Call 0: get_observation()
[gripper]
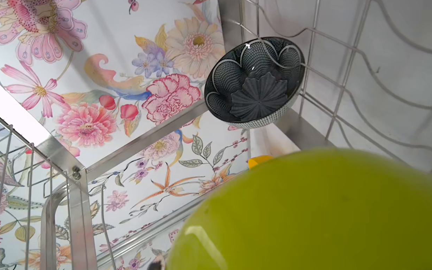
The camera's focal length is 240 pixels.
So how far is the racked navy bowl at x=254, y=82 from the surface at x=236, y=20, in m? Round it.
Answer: Around 0.08 meters.
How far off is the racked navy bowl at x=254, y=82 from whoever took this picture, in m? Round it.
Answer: Around 0.33 meters.
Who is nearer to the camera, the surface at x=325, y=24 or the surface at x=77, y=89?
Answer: The surface at x=325, y=24.
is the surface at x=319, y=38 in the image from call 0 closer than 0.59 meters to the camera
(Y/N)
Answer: Y.
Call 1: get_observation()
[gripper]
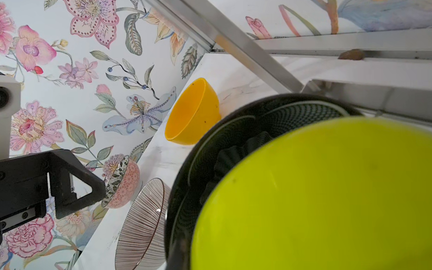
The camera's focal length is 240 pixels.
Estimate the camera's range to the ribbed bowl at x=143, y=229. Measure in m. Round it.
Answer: Around 0.36 meters.
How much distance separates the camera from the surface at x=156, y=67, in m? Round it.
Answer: Around 0.67 meters.
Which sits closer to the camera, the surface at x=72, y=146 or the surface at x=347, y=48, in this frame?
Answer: The surface at x=347, y=48.
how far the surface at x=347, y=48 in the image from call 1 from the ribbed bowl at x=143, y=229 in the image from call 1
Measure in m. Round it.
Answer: Around 0.35 meters.
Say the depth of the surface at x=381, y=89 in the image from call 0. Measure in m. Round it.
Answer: Around 0.21 meters.
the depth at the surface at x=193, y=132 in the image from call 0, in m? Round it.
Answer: Around 0.62 meters.
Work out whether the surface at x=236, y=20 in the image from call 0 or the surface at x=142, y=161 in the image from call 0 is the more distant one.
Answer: The surface at x=142, y=161 in the image from call 0.
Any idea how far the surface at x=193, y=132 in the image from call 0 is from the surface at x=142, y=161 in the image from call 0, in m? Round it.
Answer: Around 0.15 meters.
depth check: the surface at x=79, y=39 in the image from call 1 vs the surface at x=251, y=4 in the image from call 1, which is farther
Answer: The surface at x=79, y=39 in the image from call 1.
